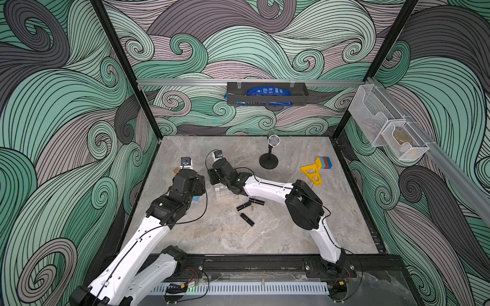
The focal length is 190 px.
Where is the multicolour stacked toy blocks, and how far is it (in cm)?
(326, 163), 106.1 cm
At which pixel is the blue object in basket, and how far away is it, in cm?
(260, 91), 94.4 cm
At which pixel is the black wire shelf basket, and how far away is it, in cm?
(239, 94), 94.6 cm
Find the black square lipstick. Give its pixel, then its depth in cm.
(252, 223), 85.3 cm
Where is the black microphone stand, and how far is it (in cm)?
(268, 161), 109.2 cm
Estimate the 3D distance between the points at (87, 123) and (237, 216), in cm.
71.9
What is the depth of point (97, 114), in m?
0.730
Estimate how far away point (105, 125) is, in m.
0.782
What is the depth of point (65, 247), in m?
0.597
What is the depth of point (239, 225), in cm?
86.3
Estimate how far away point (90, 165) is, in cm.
69.8
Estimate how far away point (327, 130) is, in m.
1.252
